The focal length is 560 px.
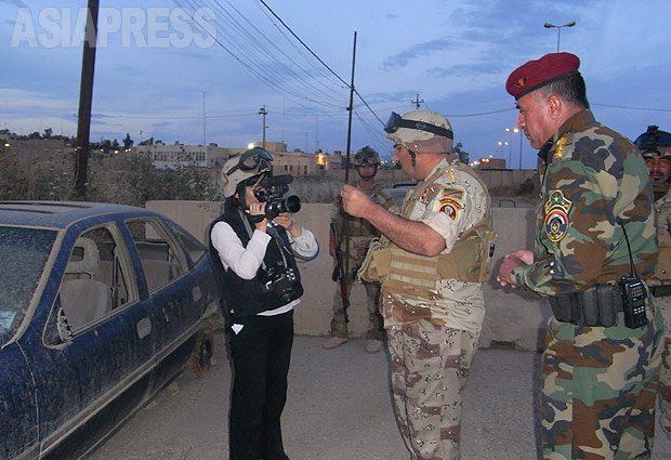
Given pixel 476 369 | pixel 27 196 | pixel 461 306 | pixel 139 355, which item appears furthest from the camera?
pixel 27 196

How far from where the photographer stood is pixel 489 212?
2.66 metres

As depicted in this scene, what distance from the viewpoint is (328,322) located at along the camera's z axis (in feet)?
19.9

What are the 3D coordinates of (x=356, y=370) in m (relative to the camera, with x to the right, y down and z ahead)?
(0.19, 1.28, 5.06)

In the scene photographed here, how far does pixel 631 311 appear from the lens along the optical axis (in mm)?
1985

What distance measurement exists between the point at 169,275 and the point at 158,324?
95cm

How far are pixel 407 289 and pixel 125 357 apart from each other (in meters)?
1.61

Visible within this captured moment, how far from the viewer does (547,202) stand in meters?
2.07

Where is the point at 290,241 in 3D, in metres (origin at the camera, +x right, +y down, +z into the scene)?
(-0.26, 0.07, 3.21)

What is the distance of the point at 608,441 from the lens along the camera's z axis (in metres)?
2.04

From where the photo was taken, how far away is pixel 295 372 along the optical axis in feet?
16.4

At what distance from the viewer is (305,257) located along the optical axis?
3283 millimetres

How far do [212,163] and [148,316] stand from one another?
56.3 metres

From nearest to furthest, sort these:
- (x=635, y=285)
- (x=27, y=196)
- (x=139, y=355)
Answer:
(x=635, y=285) → (x=139, y=355) → (x=27, y=196)

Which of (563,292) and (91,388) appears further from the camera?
(91,388)

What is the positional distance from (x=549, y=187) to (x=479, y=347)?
392cm

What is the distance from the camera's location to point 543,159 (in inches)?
88.4

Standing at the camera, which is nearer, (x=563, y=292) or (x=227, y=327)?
(x=563, y=292)

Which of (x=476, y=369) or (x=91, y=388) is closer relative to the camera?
(x=91, y=388)

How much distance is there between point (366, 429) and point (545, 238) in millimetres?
2330

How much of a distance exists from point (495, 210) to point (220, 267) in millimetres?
3476

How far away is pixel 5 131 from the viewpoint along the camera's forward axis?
40.2ft

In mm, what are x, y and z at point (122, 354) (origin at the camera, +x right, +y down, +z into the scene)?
(-1161, 679, 3029)
